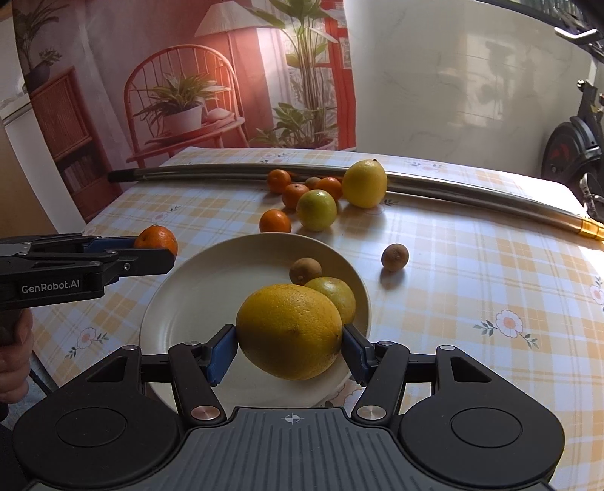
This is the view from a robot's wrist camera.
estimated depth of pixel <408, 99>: 1097 mm.
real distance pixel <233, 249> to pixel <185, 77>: 828 mm.
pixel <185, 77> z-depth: 763 mm.
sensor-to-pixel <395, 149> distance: 1311 mm.
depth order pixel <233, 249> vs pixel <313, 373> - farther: Pixel <233, 249>.
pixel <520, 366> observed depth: 178 mm.
